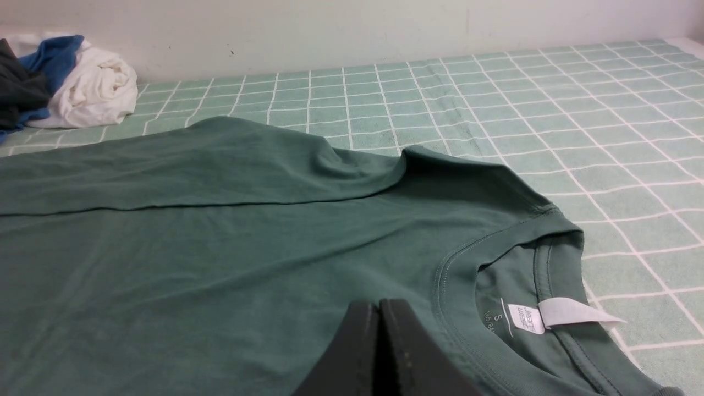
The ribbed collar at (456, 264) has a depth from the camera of 35.1cm.
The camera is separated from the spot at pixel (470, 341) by 29.4cm.
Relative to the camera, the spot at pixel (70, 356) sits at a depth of 30.9cm.
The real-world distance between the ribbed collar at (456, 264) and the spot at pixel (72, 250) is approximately 30.2cm.
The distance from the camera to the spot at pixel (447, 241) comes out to 37.6cm.
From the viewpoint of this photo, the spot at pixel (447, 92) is 62.9cm away.
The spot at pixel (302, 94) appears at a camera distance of 65.5cm.
